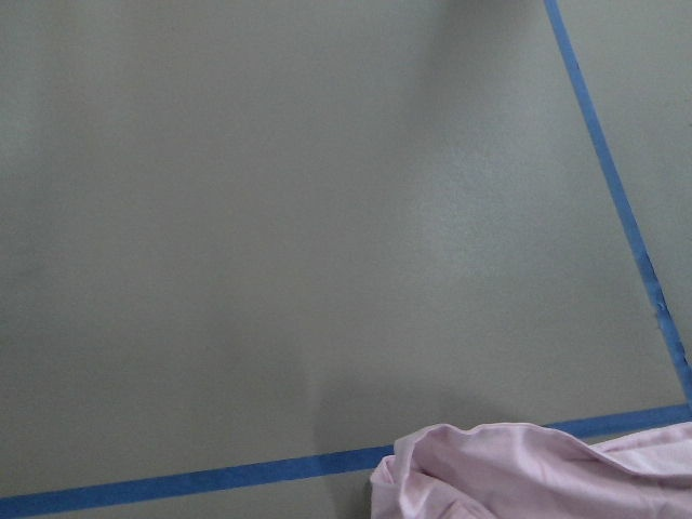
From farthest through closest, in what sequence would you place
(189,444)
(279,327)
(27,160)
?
(27,160)
(279,327)
(189,444)

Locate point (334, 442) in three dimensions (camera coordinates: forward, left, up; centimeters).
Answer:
(25.7, 0.6, -9.2)

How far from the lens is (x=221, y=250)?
11.41 inches

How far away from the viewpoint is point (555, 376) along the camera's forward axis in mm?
278

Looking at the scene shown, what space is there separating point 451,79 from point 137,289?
0.801 feet

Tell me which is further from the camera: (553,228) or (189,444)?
(553,228)

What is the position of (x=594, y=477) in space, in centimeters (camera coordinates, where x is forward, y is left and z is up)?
(26.1, -12.9, -11.2)

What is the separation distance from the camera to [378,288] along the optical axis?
28.9 cm

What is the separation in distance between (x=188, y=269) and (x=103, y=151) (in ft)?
0.312

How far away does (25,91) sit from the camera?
1.038 ft

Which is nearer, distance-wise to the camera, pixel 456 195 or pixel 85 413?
pixel 85 413

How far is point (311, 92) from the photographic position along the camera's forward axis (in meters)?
0.334

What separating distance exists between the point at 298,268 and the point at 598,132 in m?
0.225

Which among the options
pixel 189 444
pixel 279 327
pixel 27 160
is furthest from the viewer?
pixel 27 160

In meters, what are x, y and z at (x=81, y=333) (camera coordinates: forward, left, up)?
(0.267, 0.141, -0.038)

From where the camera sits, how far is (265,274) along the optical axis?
0.941ft

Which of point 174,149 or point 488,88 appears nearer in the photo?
point 174,149

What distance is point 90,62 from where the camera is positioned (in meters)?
0.328

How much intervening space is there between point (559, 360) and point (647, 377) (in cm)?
5.1

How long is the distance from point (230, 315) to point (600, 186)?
24.6cm

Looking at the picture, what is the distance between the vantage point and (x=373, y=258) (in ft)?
0.968

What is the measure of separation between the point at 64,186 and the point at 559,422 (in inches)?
12.23

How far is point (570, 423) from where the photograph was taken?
27.0 cm
